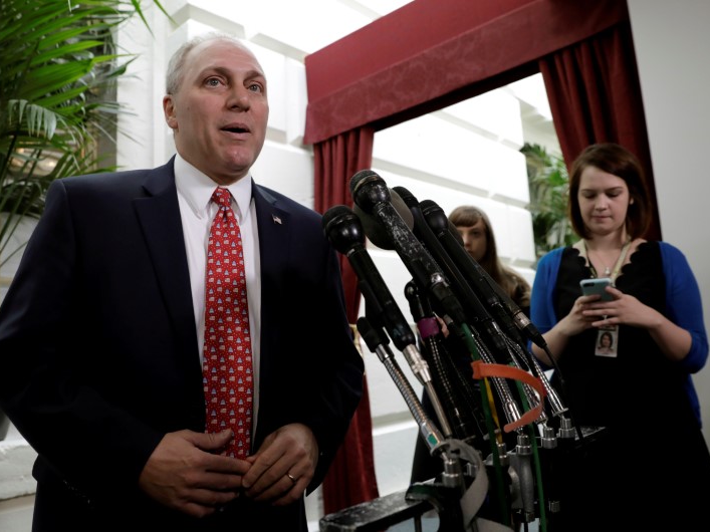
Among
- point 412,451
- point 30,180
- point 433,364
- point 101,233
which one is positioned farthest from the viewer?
point 412,451

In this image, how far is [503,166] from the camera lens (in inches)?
183

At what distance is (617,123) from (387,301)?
183 cm

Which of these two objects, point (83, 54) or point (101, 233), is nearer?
point (101, 233)

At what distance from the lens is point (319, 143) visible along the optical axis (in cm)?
326

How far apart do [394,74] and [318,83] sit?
585 mm

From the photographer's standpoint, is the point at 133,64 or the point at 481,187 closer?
the point at 133,64

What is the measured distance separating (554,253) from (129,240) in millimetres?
1109

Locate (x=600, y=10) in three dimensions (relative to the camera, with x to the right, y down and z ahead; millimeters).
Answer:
(928, -968, 2118)

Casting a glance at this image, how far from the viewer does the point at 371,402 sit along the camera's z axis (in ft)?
10.6

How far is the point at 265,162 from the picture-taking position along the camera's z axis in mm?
3087

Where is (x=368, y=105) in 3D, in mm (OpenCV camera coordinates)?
(69, -857, 2967)

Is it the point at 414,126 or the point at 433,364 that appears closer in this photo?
the point at 433,364

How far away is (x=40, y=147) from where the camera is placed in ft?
6.62

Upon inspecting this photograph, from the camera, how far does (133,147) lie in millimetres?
2859

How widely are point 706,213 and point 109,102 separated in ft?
8.25

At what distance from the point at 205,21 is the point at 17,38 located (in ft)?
3.98

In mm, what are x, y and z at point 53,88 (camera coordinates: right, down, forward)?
(-1111, -653, 2022)

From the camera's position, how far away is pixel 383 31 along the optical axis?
9.71ft

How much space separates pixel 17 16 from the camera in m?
2.08

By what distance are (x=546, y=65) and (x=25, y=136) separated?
6.85 ft

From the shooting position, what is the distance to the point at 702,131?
169 cm

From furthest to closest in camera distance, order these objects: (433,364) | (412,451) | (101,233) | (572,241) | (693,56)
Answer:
(572,241) → (412,451) → (693,56) → (101,233) → (433,364)
